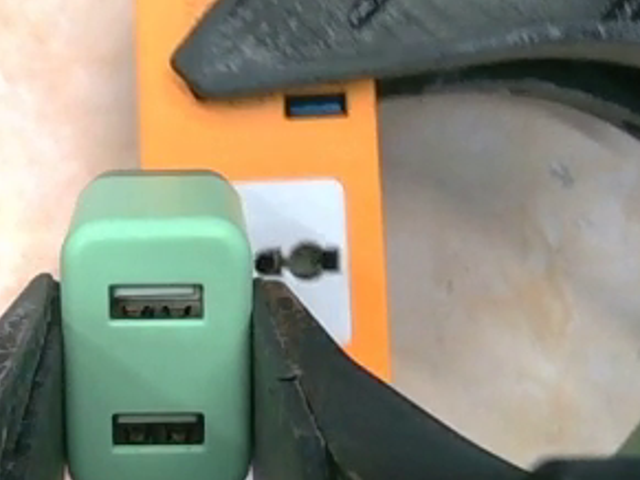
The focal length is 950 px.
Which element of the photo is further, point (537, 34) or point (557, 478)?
point (537, 34)

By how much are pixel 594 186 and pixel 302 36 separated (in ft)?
0.436

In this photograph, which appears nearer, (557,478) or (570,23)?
(557,478)

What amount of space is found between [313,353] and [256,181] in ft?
0.271

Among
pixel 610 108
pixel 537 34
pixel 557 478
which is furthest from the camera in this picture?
pixel 610 108

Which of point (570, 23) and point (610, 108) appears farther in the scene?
point (610, 108)

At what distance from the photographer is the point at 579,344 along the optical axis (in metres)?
0.276

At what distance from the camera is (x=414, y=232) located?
0.860 ft

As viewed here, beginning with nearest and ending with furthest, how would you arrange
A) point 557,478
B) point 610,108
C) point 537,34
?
point 557,478
point 537,34
point 610,108

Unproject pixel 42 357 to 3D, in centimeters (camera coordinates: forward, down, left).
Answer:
(11.8, 1.5, 3.5)

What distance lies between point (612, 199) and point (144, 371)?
0.209m

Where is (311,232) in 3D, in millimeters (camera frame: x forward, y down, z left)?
(191, -2, 2)

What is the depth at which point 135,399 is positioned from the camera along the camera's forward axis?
9.7 cm

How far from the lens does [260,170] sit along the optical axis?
190 millimetres

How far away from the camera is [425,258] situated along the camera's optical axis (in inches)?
10.33

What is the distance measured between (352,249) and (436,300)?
74mm

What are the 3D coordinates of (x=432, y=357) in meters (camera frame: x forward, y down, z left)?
(0.259, 0.031, -0.028)

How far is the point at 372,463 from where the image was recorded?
0.079 meters

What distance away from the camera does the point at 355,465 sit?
78 mm

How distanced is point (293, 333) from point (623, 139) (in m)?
0.199

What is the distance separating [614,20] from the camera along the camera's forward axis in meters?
0.179

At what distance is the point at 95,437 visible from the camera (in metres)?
0.087
